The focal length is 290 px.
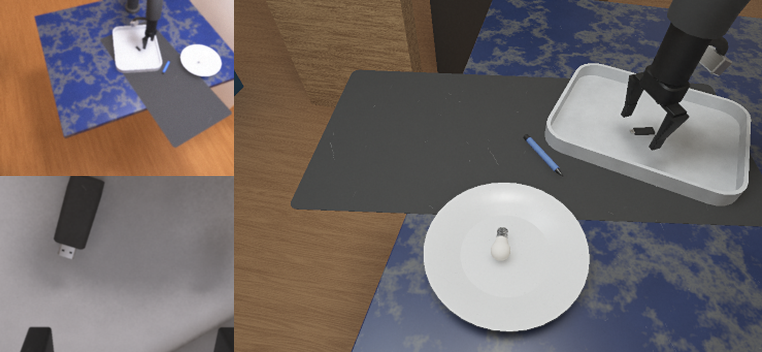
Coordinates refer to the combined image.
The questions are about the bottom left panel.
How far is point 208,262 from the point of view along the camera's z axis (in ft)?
0.452

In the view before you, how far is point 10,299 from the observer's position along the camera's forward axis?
0.151m

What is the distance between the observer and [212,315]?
15.3cm

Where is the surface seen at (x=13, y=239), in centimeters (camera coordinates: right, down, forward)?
(-4.9, -1.2, 13.3)

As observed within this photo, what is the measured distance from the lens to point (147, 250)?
135 millimetres

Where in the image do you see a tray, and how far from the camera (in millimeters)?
[143,263], 138 millimeters

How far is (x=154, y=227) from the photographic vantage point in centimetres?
12.9

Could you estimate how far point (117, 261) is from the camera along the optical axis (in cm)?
13.8

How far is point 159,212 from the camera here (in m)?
0.126

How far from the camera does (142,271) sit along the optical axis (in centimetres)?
14.1

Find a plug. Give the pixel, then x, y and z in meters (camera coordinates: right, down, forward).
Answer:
[77, 213], at (-0.017, -0.022, 0.120)
